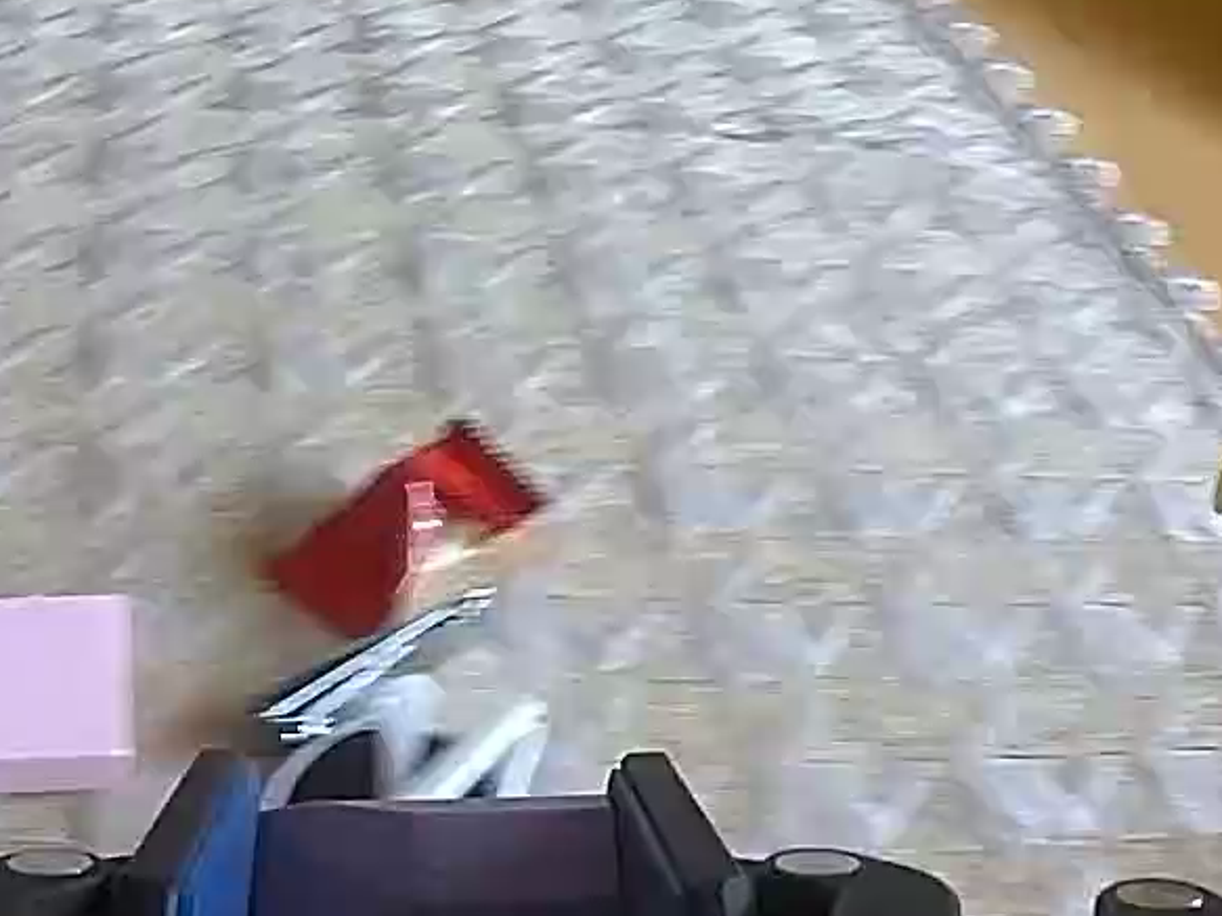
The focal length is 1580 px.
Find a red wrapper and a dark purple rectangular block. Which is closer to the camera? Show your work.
Red wrapper: at (407, 518), depth: about 32.9 cm
Dark purple rectangular block: at (439, 906), depth: about 13.3 cm
Compare the depths: 13.3 < 32.9
Answer: dark purple rectangular block
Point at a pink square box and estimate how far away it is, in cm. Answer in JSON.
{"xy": [24, 696], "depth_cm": 29.4}
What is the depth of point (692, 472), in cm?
37.5
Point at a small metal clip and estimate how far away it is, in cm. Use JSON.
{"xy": [376, 665], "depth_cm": 31.0}
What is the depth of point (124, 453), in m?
0.365
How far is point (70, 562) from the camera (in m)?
0.337
